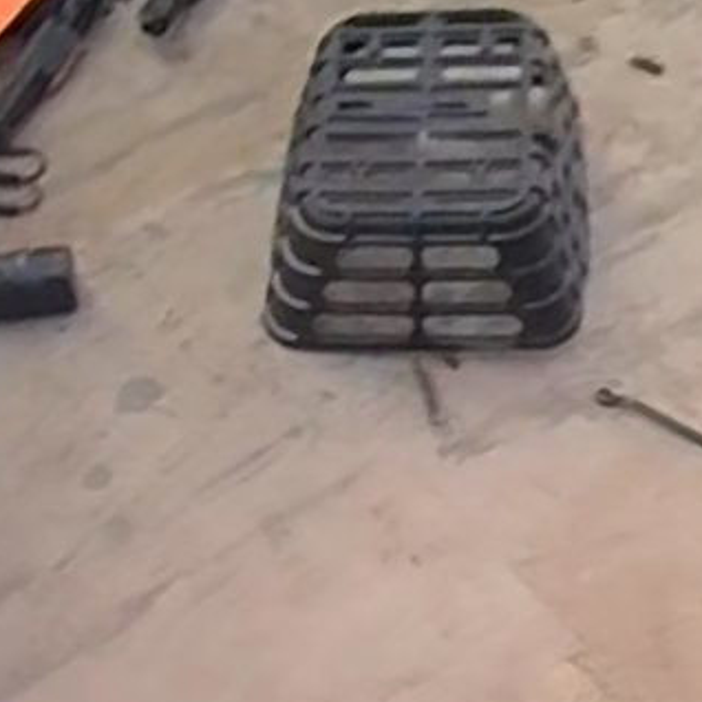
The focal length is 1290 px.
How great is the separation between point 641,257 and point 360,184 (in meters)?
0.265

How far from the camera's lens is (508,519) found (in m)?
0.938

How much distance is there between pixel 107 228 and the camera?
1069mm

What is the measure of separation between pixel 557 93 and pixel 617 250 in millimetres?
138

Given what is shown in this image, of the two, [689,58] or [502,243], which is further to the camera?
[689,58]

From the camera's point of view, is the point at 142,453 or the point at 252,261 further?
the point at 252,261

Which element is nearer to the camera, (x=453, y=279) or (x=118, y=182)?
(x=453, y=279)

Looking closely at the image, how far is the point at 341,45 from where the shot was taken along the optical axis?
1.073 m

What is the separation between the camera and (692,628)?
889 millimetres

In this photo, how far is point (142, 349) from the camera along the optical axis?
1.015 m

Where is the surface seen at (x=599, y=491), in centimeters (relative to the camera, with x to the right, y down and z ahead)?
(18.3, 10.4, 95.6)

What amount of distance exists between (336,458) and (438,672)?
0.608ft

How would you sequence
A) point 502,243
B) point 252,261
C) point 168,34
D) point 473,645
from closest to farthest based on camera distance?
point 473,645 < point 502,243 < point 252,261 < point 168,34

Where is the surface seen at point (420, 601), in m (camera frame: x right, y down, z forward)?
(0.049, 0.175, 0.893)

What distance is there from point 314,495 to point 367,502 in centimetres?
3.9

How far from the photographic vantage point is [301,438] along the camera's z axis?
3.192 ft

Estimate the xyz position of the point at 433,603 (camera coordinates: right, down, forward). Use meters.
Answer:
(0.058, 0.177, 0.894)

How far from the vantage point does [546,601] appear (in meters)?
0.896

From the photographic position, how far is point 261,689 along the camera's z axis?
2.782ft

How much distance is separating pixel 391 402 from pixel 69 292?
27.0cm

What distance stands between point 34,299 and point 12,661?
294 mm

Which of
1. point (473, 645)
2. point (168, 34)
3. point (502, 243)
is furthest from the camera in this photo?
point (168, 34)

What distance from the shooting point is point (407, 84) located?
1060 millimetres
